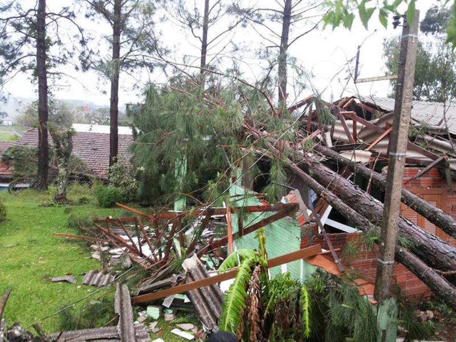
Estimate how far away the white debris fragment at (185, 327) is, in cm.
459.8
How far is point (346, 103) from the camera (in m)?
7.254
